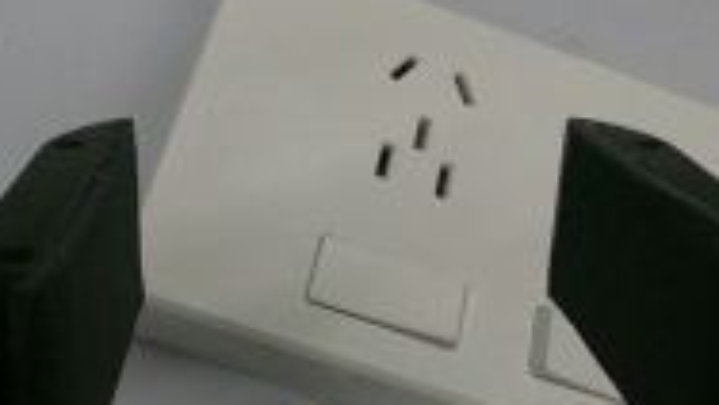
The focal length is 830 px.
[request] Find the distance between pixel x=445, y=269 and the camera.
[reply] 0.162 m
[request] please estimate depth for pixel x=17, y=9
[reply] 0.185 m
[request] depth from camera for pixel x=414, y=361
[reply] 0.153 m
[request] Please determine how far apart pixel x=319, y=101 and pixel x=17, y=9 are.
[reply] 0.076 m
